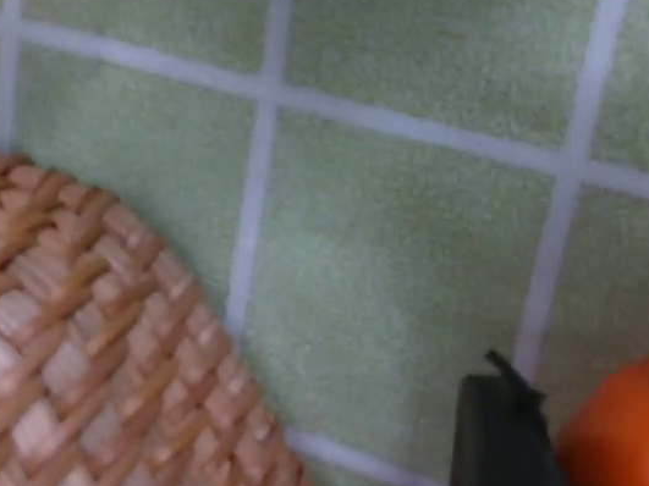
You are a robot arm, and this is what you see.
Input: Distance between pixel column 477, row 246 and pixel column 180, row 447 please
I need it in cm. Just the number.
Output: 4.2
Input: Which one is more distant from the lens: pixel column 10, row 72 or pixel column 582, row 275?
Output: pixel column 10, row 72
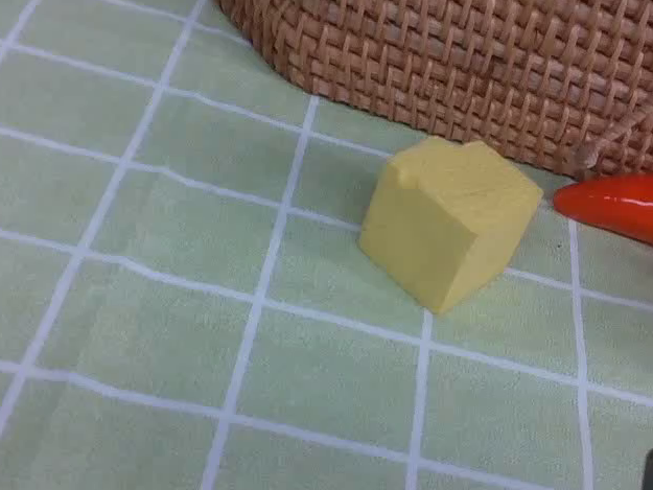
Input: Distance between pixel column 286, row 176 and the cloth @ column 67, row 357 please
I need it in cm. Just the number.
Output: 9.7
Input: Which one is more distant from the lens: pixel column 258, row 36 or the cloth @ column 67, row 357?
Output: pixel column 258, row 36
